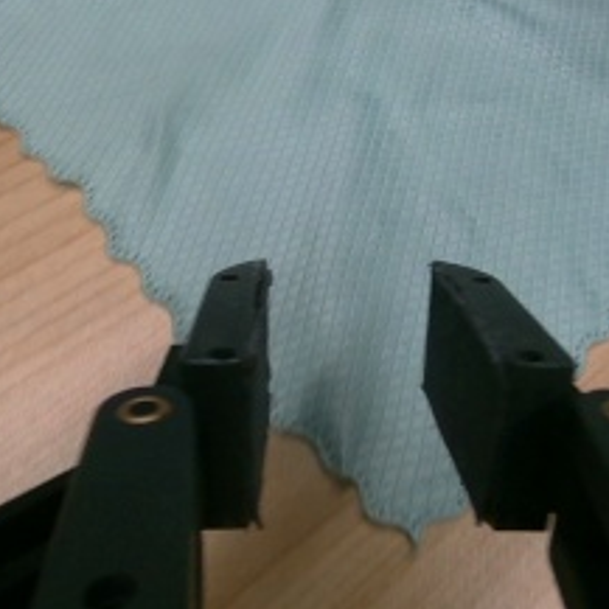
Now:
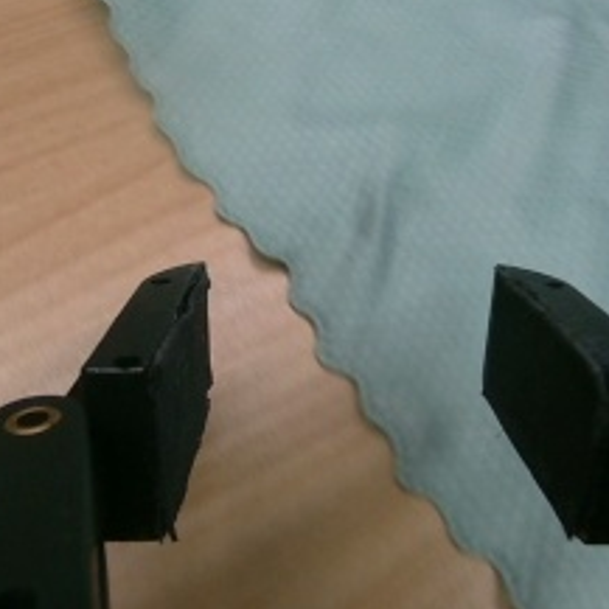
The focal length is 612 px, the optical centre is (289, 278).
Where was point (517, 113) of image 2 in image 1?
[294, 33]
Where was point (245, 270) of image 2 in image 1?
[45, 192]
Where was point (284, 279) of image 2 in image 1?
[78, 196]
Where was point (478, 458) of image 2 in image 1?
hidden
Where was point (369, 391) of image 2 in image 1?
[148, 271]
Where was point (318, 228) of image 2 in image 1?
[110, 150]
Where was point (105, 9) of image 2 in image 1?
out of view
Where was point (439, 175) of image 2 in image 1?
[219, 93]
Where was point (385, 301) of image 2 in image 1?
[166, 200]
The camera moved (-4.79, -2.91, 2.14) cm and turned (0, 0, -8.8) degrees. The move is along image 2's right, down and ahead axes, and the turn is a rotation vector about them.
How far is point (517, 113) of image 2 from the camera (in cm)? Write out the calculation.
Same point in image 1: (294, 33)
Lens distortion: small
Corrected for the turn = (294, 33) rotated by (0, 0, 8.8) degrees = (331, 37)
Disparity in x = 331 - 517 = -186 px
Pixels from centre = 331 - 289 = 42 px
Depth = (focal length × move right - pixels from centre × move ahead) / disparity = (612 × (-4.79) - 42 × 2.14) / (-186) = (-2931.48 - 89.88) / (-186) = -3021.36 / (-186) = 16.2 cm
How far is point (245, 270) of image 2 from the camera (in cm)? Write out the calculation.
Same point in image 1: (45, 192)
Lens distortion: small
Corrected for the turn = (45, 192) rotated by (0, 0, 8.8) degrees = (61, 156)
Disparity in x = 61 - 245 = -184 px
Pixels from centre = 61 - 289 = -228 px
Depth = (focal length × move right - pixels from centre × move ahead) / disparity = (612 × (-4.79) - (-228) × 2.14) / (-184) = (-2931.48 - (-487.92)) / (-184) = -2443.56 / (-184) = 13.3 cm
